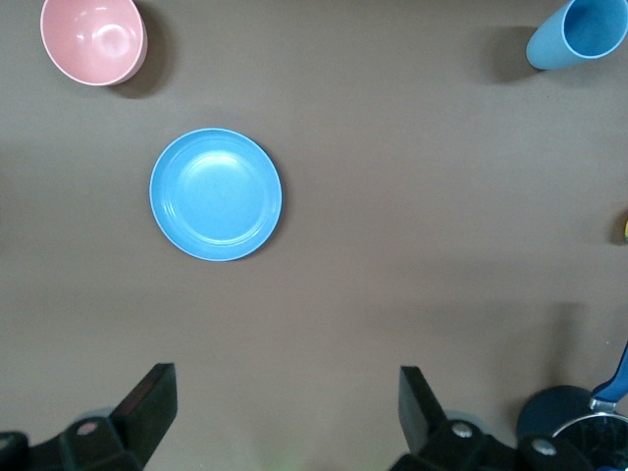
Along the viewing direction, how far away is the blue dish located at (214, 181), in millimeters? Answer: 579 mm.
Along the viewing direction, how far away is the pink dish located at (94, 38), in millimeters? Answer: 538 mm.
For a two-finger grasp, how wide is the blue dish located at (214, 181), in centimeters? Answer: 19.7 cm.
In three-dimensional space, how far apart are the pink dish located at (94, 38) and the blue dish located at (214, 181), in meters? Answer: 0.260 m.
